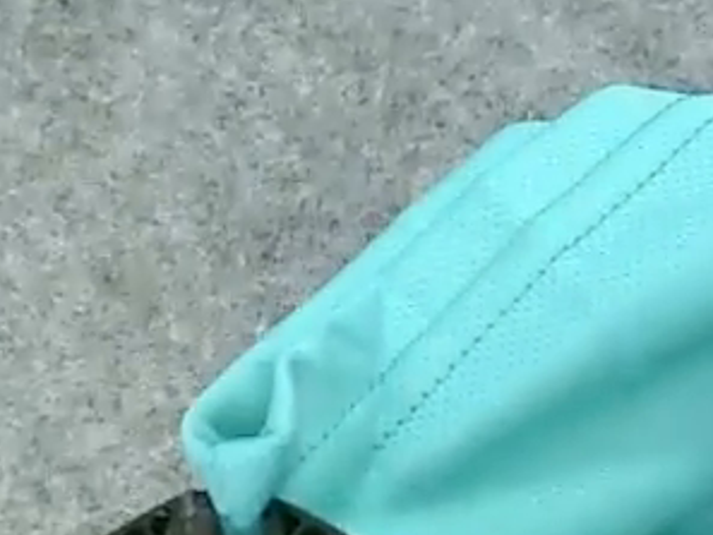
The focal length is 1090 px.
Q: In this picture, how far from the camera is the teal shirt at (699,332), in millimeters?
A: 148 mm
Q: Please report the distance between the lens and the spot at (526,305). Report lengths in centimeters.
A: 14.9 cm
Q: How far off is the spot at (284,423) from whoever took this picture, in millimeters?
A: 146 mm
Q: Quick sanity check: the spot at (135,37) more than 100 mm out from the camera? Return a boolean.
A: True
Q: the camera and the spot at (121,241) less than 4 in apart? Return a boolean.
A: False
